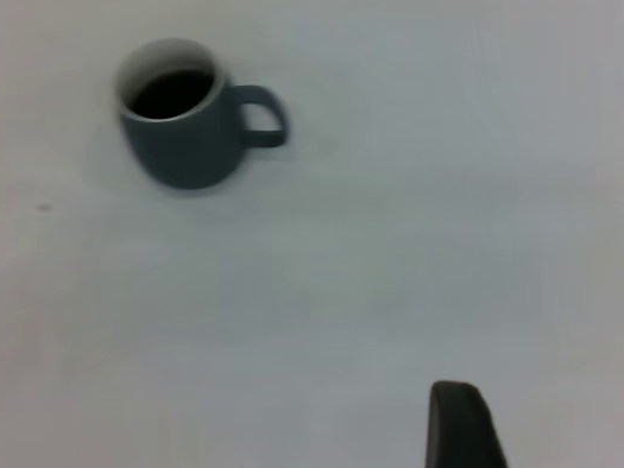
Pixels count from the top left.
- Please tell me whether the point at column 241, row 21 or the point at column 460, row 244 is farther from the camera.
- Between the point at column 241, row 21 and the point at column 460, row 244, the object deeper in the scene is the point at column 241, row 21.
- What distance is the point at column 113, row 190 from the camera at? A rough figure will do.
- Along the camera's viewing axis, the point at column 113, row 190 is 58 cm out.
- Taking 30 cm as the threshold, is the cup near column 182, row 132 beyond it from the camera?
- yes
